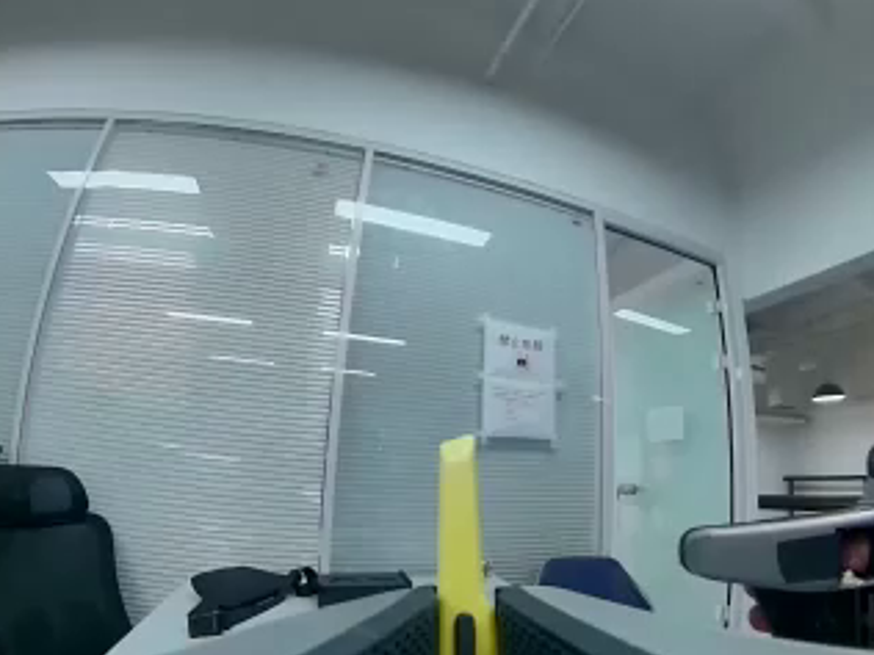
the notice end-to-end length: 0.45 m
